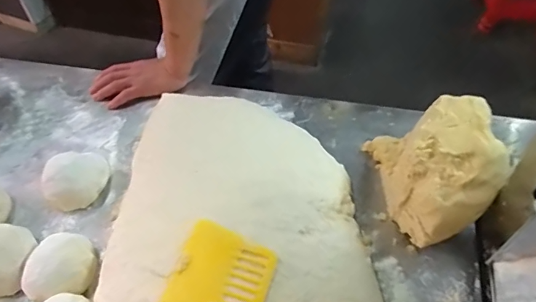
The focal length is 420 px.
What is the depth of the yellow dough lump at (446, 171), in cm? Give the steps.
Endpoints: (389, 215), (504, 144)
Real size ≈ 19.2 cm
Size in the image = sqrt((504 - 389)^2 + (215 - 144)^2) = 135 px
Depth = focal length * real size / size in the image = 420 * 19.2 / 135 = 59.7 cm
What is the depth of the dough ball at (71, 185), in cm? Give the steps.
Endpoints: (40, 179), (108, 179)
Real size ≈ 10.7 cm
Size in the image = 108 - 40 = 68 px
Depth = focal length * real size / size in the image = 420 * 10.7 / 68 = 66.1 cm
